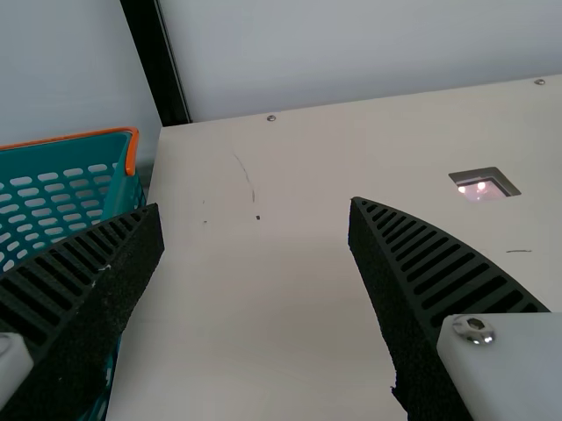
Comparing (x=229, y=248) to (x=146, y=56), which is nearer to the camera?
(x=229, y=248)

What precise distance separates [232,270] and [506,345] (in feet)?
0.95

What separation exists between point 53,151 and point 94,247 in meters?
0.41

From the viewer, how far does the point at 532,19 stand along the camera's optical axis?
54.6cm

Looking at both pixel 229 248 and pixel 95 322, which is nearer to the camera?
pixel 95 322

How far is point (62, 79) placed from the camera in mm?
500

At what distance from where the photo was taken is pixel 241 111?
1.895 ft

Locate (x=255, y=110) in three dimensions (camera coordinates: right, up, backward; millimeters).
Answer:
(-44, 160, -579)

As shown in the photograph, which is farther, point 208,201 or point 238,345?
point 208,201

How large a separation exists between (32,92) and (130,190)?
30.9 cm

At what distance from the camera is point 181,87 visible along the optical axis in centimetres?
53.0

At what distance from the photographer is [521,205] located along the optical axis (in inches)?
14.95

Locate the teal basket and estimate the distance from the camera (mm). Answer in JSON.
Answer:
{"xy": [126, 188], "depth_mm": 334}

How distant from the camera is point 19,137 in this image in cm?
54.6

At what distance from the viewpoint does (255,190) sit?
0.42m

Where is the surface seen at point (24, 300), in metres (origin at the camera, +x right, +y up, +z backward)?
(-0.061, -0.023, -0.080)

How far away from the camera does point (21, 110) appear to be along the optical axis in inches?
20.46

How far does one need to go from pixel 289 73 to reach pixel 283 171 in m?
0.20
